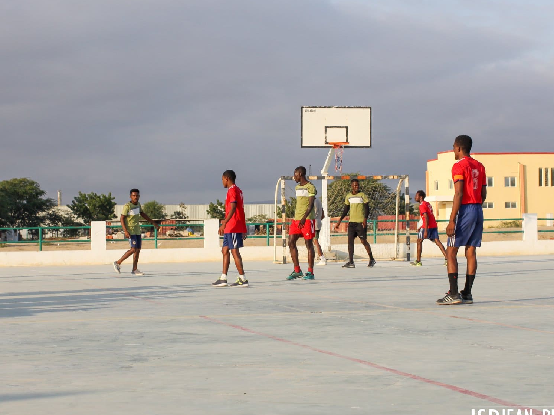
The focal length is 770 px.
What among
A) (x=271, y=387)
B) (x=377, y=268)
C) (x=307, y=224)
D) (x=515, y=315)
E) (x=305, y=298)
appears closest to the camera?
(x=271, y=387)

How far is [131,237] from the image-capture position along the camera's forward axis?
56.3ft

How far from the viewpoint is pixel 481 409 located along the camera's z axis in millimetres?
4168

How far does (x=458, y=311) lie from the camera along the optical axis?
902 cm

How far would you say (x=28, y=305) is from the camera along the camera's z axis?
10210 millimetres

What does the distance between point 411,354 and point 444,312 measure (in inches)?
123

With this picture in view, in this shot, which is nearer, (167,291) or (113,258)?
(167,291)

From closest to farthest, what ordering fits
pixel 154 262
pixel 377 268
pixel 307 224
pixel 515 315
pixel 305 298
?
pixel 515 315, pixel 305 298, pixel 307 224, pixel 377 268, pixel 154 262

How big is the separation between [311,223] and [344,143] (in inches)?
422

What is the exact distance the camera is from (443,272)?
1681 cm

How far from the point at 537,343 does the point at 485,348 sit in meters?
0.58

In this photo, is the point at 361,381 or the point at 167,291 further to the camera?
the point at 167,291

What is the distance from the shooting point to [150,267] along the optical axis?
22.4 meters

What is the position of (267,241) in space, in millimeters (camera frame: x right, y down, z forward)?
(-357, 1233, 28288)

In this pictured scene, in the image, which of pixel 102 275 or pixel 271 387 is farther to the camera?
pixel 102 275

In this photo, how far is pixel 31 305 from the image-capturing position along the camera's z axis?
10204 millimetres

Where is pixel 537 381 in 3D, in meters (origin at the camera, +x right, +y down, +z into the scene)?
(1.64, 1.10, 4.93)

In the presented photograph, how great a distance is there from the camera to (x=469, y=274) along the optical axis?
32.3 feet

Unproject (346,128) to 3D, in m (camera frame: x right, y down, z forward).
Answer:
(2.28, -2.62, 25.47)

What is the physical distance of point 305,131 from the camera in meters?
25.4

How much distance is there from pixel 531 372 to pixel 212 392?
84.6 inches

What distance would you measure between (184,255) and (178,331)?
18990mm

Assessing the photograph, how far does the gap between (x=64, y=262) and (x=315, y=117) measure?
9.72 meters
